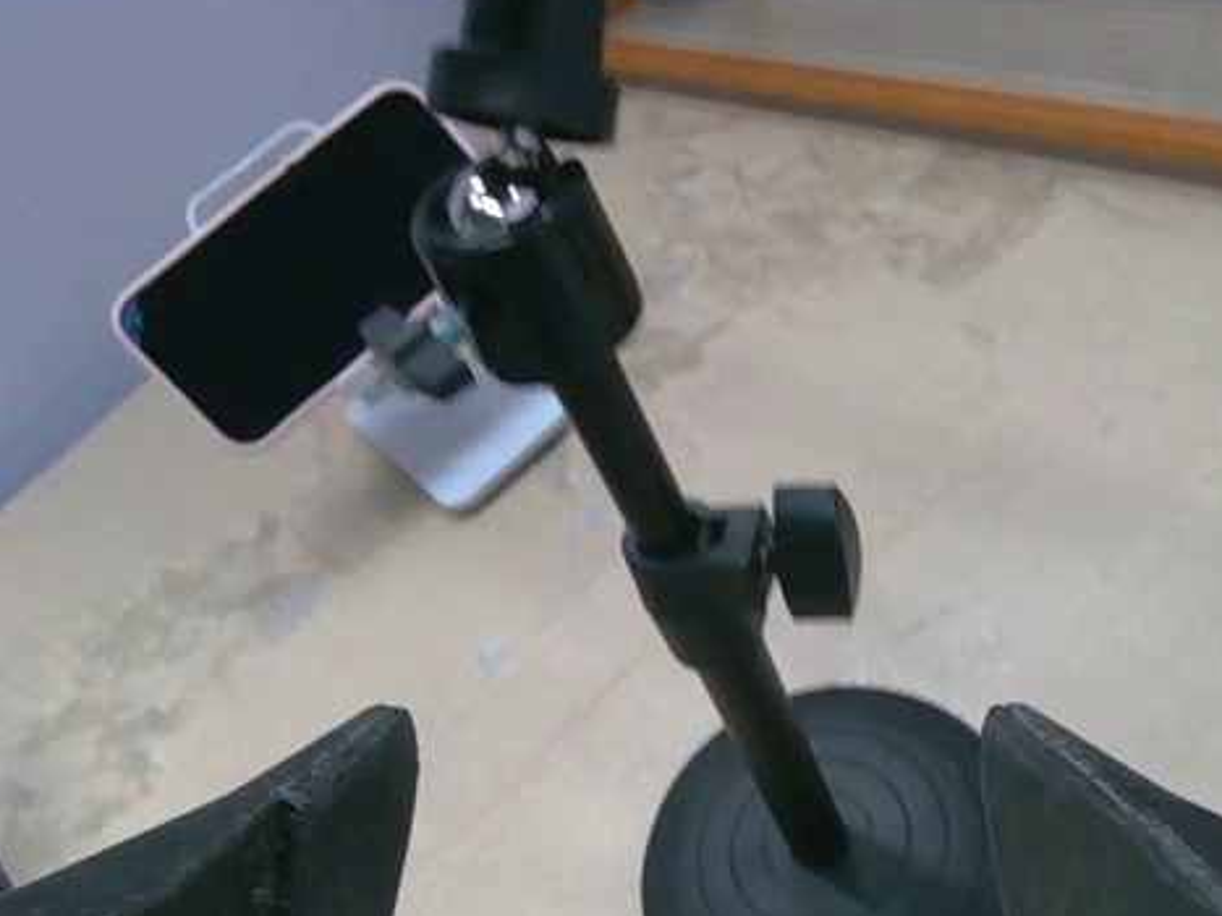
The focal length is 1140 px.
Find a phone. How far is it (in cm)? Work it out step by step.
Location: (236, 317)
Edge pixels: (174, 385), (465, 141)
Apparent size = sqrt((465 - 174)**2 + (385 - 141)**2) = 380 px
Real size ~ 14.6 cm
Depth = focal length * real size / apparent size = 1140 * 14.6 / 380 = 43.8 cm
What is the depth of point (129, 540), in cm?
53.5
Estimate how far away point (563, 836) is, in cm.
36.4
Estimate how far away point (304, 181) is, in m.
0.43
